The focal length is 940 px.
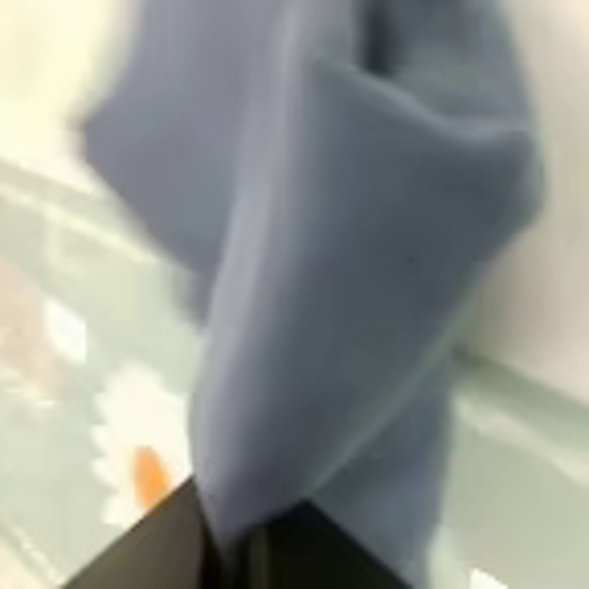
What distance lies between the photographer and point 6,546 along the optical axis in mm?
650

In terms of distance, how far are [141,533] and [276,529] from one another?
23 millimetres

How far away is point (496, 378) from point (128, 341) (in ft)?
0.74

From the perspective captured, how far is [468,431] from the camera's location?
0.29 meters

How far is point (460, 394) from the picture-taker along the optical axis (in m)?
0.28

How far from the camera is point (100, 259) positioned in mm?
469

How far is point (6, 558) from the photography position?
655 mm

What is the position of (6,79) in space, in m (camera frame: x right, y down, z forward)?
(-0.166, -0.124, 0.532)

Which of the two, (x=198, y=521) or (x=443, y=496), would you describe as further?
(x=443, y=496)

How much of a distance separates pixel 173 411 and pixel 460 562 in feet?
0.56

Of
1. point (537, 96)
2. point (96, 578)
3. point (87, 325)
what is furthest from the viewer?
point (87, 325)

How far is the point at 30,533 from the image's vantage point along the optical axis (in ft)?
2.00

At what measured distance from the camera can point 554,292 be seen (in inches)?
10.16

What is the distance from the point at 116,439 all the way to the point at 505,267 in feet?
0.91

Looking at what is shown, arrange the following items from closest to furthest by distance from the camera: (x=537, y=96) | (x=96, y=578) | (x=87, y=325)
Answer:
1. (x=96, y=578)
2. (x=537, y=96)
3. (x=87, y=325)

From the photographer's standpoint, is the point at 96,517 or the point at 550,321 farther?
the point at 96,517

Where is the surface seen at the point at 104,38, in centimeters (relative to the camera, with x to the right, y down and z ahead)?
(-8.8, -11.8, 42.9)

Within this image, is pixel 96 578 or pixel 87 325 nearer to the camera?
pixel 96 578

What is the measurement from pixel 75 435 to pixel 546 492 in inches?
12.68

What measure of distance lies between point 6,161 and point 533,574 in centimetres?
40.0

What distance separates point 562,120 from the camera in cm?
24.6

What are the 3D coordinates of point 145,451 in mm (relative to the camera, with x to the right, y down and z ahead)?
(-74, 78, 457)

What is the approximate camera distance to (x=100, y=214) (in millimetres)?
462
